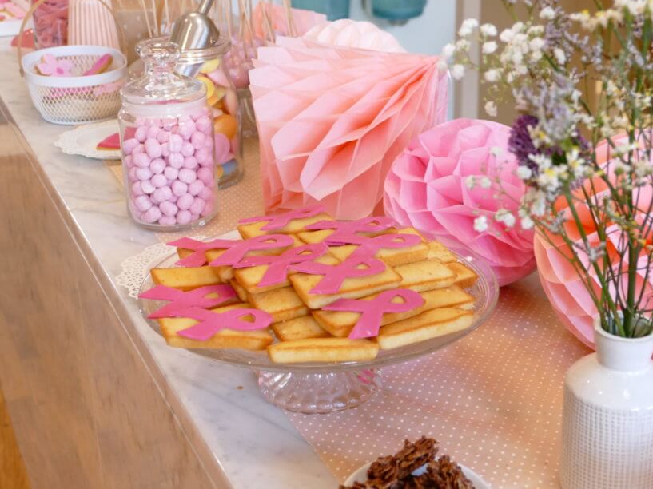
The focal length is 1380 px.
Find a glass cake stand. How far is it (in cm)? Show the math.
Position in the image: (336, 375)
Endpoints: (161, 335), (491, 313)
Size in pixels = √((491 - 161)² + (335 - 313)²) = 331 px
Physical size ≈ 29.4 cm
Distance = focal length · physical size / size in pixels = 1380 · 29.4 / 331 = 122.6 cm
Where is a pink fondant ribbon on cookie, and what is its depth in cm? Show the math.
Position in the image: (220, 321)
Endpoints: (174, 316), (271, 319)
Size in pixels = √((271 - 174)² + (319 - 316)²) = 97 px
Physical size ≈ 8.1 cm
Distance = focal length · physical size / size in pixels = 1380 · 8.1 / 97 = 115.2 cm
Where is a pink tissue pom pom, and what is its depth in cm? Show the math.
Position in the image: (451, 196)
Endpoints: (416, 137), (527, 273)
Size in pixels = √((527 - 416)² + (273 - 137)²) = 176 px
Physical size ≈ 17.3 cm
Distance = focal length · physical size / size in pixels = 1380 · 17.3 / 176 = 135.6 cm
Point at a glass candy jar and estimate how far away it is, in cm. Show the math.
Position in the image: (168, 145)
Endpoints: (157, 42), (176, 229)
Size in pixels = √((176 - 157)² + (229 - 42)²) = 188 px
Physical size ≈ 20.7 cm
Distance = focal length · physical size / size in pixels = 1380 · 20.7 / 188 = 151.9 cm
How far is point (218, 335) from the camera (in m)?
1.149
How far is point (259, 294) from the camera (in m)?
1.203
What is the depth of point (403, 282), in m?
1.213
